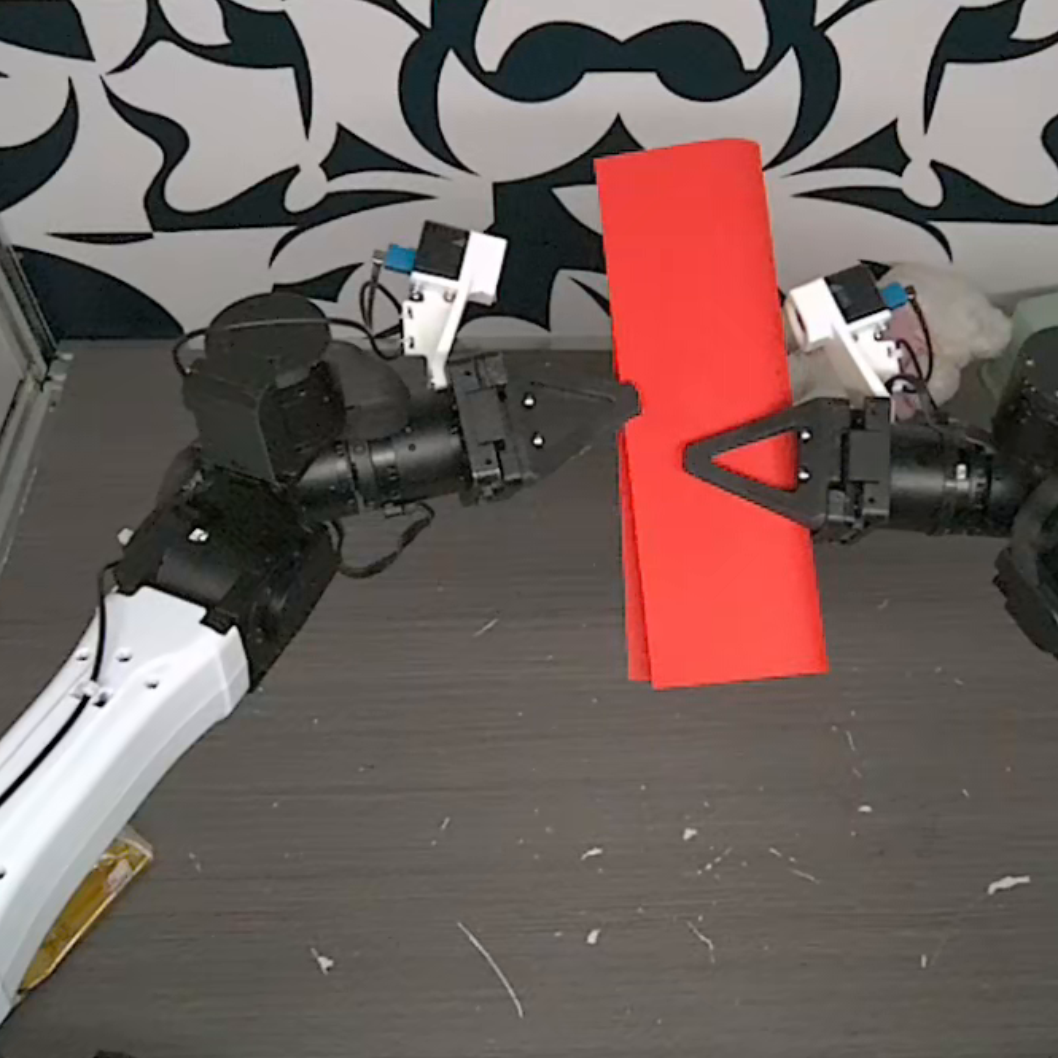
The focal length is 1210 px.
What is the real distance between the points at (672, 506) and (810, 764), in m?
0.40
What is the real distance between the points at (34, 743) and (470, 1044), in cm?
47.1
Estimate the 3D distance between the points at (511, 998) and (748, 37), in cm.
77.5
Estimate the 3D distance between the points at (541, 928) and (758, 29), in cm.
73.1
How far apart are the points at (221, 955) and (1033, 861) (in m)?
0.59
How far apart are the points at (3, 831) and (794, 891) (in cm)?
60.2
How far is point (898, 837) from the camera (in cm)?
90.3
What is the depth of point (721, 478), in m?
0.64
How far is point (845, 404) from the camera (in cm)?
61.8
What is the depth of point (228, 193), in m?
1.12
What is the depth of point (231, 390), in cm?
52.9
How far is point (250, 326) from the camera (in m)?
0.55
